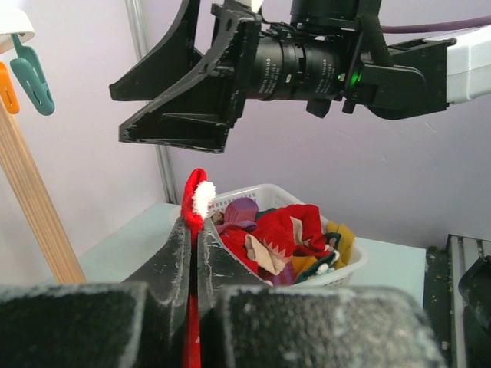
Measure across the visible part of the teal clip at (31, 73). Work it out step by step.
Real span ~ 2.2 cm
Edge pixels: (18, 79), (41, 70)
Span in pixels = sqrt((41 - 18)**2 + (79 - 70)**2) = 25 px
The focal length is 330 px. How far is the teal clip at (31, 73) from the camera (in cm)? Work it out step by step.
Depth = focal length * real span / span in pixels = 330 * 2.2 / 25 = 29.0 cm
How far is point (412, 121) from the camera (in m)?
0.635
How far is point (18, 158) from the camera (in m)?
0.489
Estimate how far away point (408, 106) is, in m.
0.278
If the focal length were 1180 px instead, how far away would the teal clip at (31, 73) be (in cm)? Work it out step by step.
Depth = focal length * real span / span in pixels = 1180 * 2.2 / 25 = 103.8 cm
